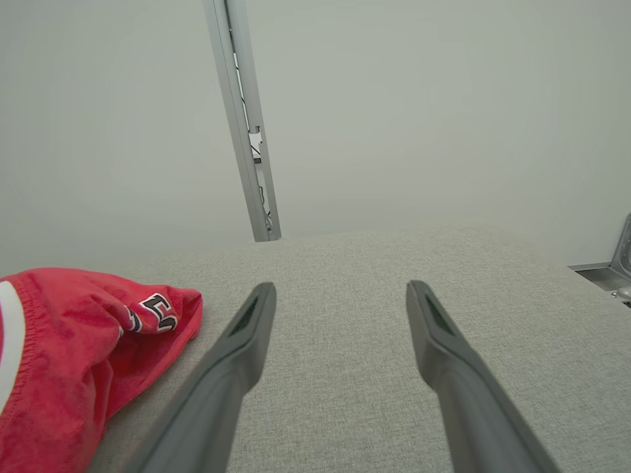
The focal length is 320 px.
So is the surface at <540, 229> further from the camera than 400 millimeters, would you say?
Yes
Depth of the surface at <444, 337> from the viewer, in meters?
Approx. 0.079 meters
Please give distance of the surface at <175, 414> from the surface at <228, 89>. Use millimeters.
Approx. 683 millimeters
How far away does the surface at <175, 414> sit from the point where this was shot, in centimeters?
Approx. 6.2 centimeters
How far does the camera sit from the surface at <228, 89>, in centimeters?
Approx. 64.5 centimeters
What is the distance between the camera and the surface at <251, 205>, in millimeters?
Approx. 755 millimeters
